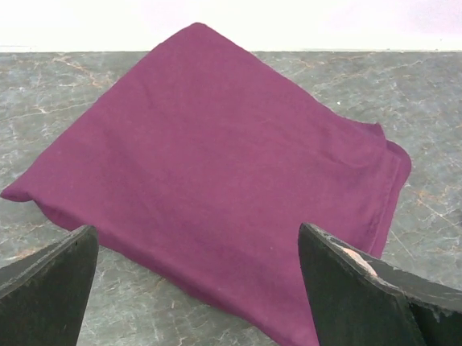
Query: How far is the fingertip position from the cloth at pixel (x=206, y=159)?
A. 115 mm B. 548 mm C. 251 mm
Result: C
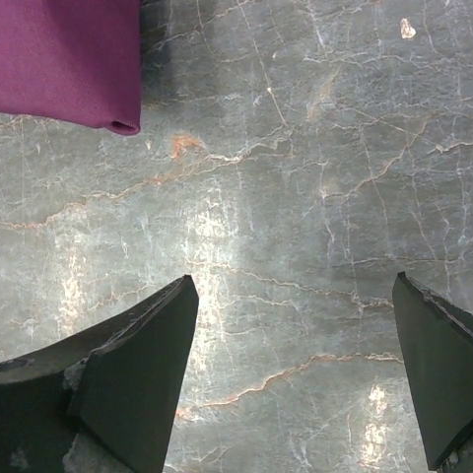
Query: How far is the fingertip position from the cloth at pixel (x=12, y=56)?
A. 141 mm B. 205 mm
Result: A
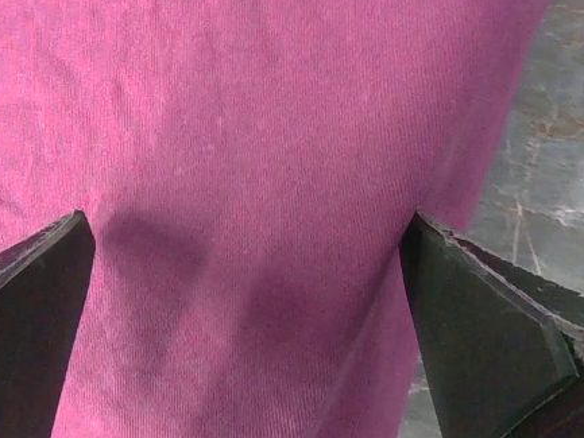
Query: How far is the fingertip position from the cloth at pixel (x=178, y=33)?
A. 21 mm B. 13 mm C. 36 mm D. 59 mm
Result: D
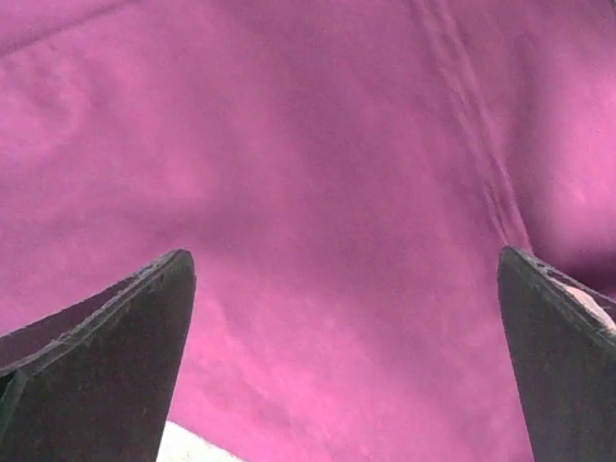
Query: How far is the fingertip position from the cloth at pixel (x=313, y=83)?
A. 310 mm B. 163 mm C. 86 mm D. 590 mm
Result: C
